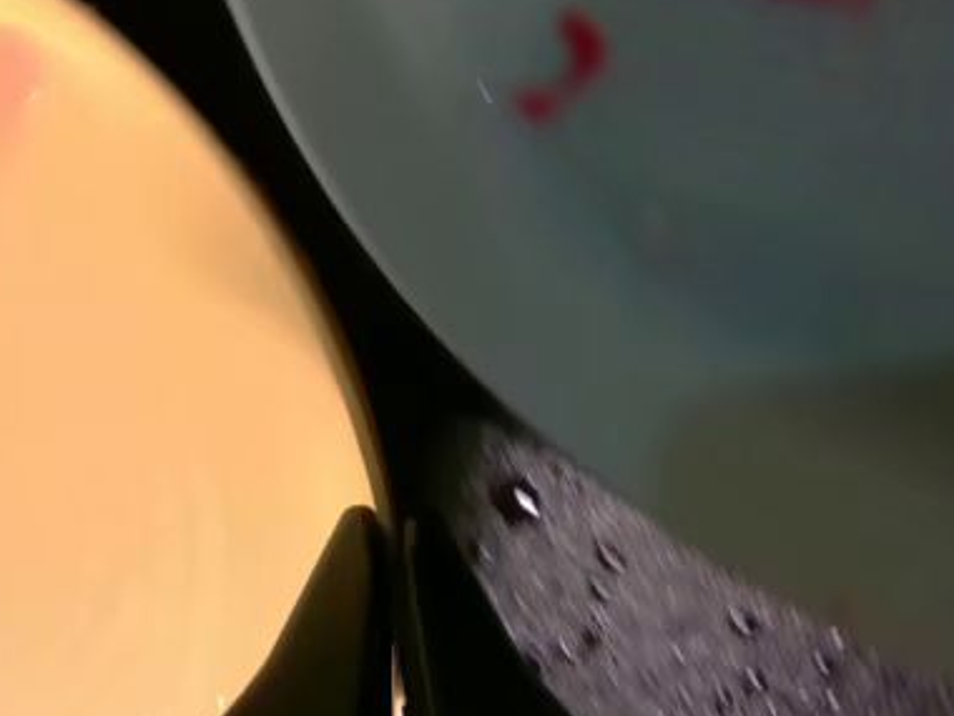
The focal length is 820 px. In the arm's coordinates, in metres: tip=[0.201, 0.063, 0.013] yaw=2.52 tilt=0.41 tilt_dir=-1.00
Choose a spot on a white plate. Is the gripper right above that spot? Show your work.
White plate: pixel (837, 207)
Spot straight below the gripper: (430, 476)
Offset right in the image ≈ 0.045 m
Offset up in the image ≈ 0.042 m
Image right, in the arm's axes = (cos(yaw), sin(yaw)) = (cos(2.52), sin(2.52)) = (-0.813, 0.582)
Image up, in the arm's axes = (-sin(yaw), cos(yaw)) = (-0.582, -0.813)
Move = offset right * image right + offset up * image up = 0.045 * (-0.813, 0.582) + 0.042 * (-0.582, -0.813) = (-0.061, -0.008) m
New position = tip + move = (0.201, 0.063) + (-0.061, -0.008) = (0.140, 0.055) m
Distance to move = sqrt((-0.061)^2 + (-0.008)^2) = 0.062 m
Lined up (within 0.02 m)? 0.062 >= 0.02, so no
